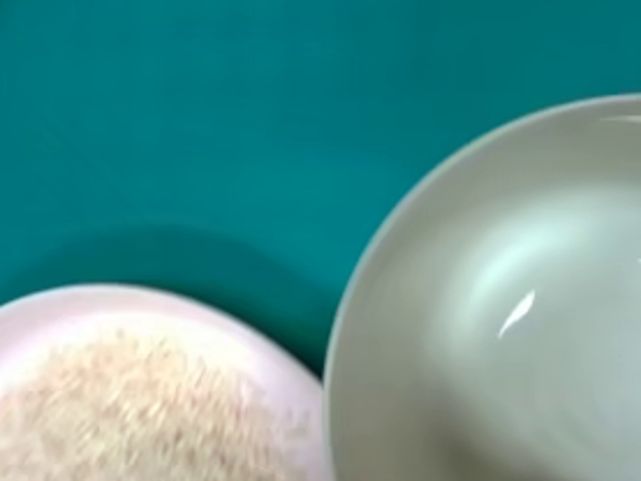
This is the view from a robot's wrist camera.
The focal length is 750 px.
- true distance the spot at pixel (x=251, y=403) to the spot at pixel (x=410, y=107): 0.09 metres
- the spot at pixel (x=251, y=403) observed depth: 0.20 metres
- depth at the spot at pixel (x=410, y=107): 0.20 metres
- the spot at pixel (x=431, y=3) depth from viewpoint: 0.20 metres
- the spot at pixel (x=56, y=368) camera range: 0.22 metres
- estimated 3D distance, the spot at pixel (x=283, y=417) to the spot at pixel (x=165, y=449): 0.03 metres
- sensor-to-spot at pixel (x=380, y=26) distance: 0.20 metres
